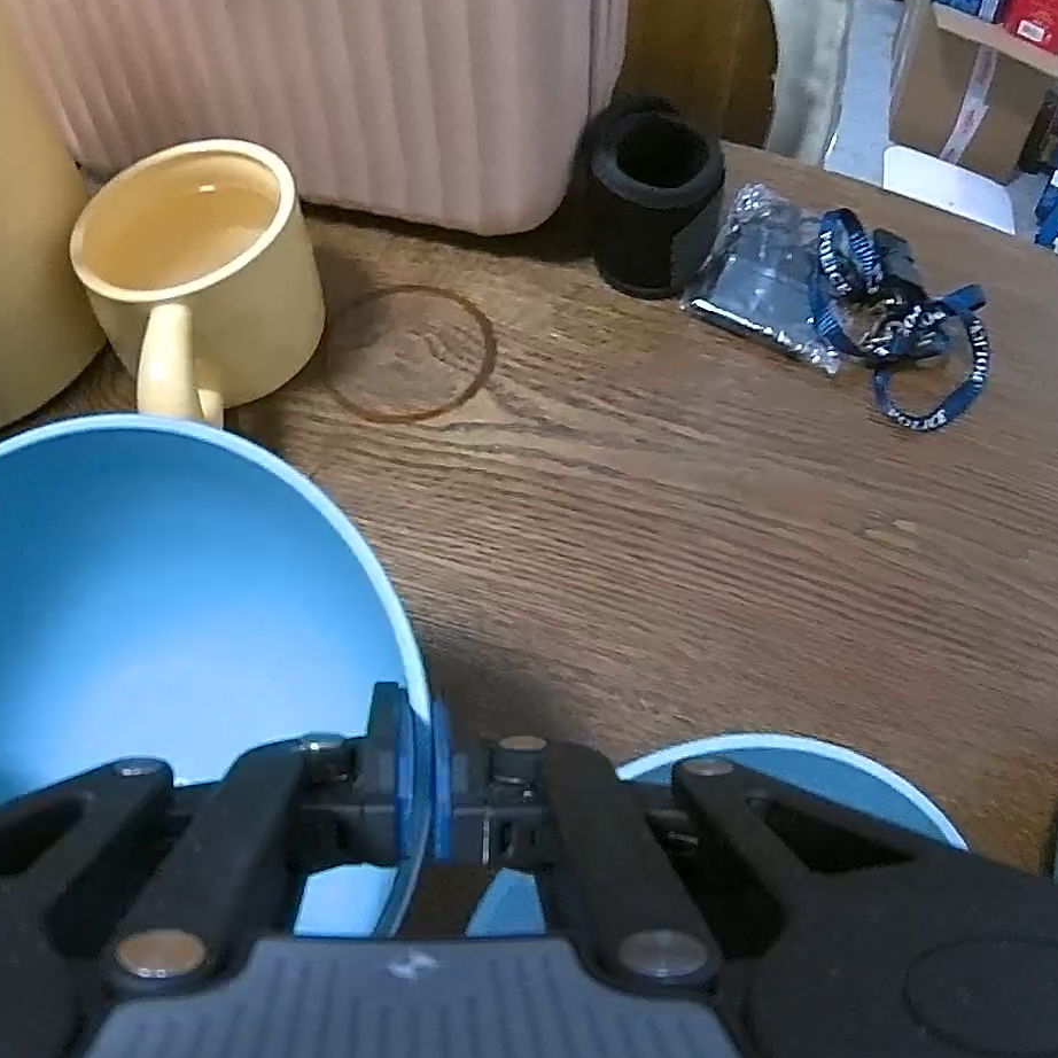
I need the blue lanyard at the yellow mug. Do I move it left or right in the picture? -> Left.
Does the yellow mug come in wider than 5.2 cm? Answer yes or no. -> Yes.
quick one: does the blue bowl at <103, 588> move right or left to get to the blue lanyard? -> Right.
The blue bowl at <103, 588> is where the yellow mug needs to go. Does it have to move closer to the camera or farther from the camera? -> Closer.
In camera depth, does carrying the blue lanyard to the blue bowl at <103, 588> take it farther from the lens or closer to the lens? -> Closer.
